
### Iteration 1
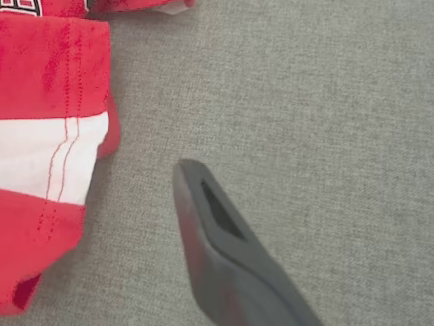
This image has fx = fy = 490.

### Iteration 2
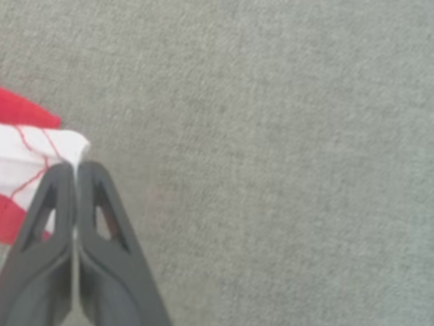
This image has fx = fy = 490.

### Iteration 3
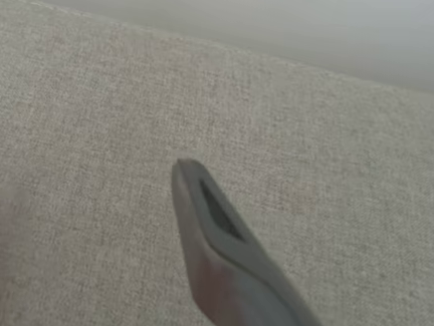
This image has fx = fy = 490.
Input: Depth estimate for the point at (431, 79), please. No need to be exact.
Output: The point at (431, 79) sits about 38 cm away.
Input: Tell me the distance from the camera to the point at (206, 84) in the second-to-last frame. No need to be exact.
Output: I'd say 22 cm.
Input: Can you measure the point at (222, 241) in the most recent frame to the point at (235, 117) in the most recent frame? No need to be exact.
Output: About 10 cm.
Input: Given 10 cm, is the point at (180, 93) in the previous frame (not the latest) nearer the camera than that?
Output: Nope.
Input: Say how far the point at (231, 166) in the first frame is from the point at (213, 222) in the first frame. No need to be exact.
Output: Estimated: 12 cm.
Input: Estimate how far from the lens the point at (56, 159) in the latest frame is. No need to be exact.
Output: Its depth is about 16 cm.
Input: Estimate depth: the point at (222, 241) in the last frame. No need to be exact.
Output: Estimated at 9 cm.
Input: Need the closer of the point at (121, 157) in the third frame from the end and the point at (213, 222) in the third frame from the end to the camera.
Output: The point at (213, 222) in the third frame from the end.
